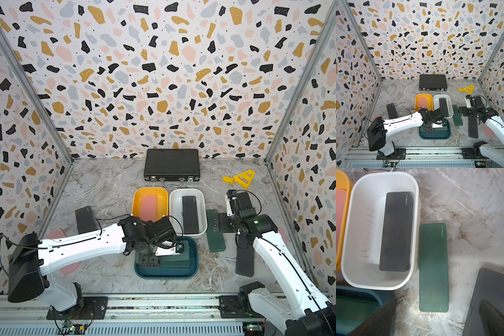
- the teal tub at pixel <348, 286> further from lens than the point at <431, 207>
- No
- the gripped green case at pixel <338, 310> further from lens than the loose green case at pixel <432, 268>
- Yes
- the point at <492, 275> further from lens than the point at <447, 238>
- No
- The loose green case at pixel <432, 268> and the gripped green case at pixel <338, 310>: distance?
- 250 mm
